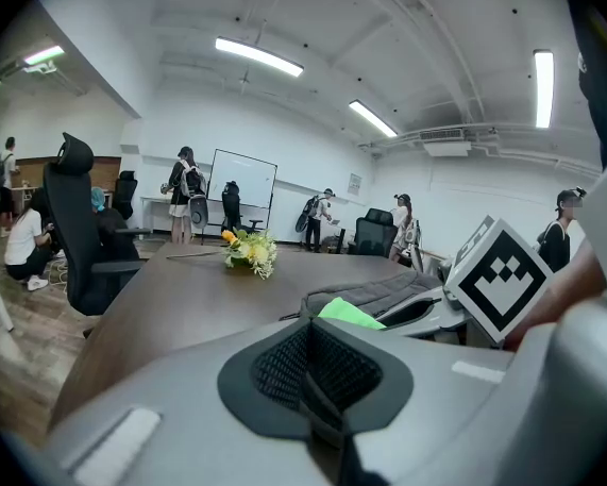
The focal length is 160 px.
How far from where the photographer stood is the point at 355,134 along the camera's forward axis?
3.488 m

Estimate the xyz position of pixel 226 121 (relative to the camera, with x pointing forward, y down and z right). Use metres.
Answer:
(2.493, -2.321, -1.489)

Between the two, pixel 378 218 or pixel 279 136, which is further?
pixel 279 136

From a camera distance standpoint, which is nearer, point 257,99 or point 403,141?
point 257,99

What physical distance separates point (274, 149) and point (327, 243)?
2.610 m

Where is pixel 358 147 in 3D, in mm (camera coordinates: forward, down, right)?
(3957, -2690, 1533)

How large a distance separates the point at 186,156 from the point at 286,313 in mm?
2507

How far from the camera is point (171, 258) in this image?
389 mm

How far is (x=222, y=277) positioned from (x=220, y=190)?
9.104 feet

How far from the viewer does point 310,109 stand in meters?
2.875

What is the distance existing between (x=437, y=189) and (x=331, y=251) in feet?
9.809

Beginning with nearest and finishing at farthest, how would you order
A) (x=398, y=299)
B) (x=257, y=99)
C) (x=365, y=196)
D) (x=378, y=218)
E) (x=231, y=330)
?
(x=231, y=330) → (x=398, y=299) → (x=378, y=218) → (x=257, y=99) → (x=365, y=196)

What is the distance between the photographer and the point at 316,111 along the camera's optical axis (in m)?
2.936

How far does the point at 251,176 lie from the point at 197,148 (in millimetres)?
1181

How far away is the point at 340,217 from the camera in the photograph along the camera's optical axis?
171.04 inches

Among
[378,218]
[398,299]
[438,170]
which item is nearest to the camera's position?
[398,299]

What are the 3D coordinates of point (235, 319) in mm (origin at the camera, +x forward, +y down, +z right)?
(246, 129, -115)

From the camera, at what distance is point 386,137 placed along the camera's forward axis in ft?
10.472

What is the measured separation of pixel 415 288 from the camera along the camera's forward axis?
1.159ft

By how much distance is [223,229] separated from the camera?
237.0 cm

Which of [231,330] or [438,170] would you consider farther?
[438,170]

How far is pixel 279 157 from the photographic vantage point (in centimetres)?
318.0

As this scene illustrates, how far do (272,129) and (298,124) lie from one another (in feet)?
2.024
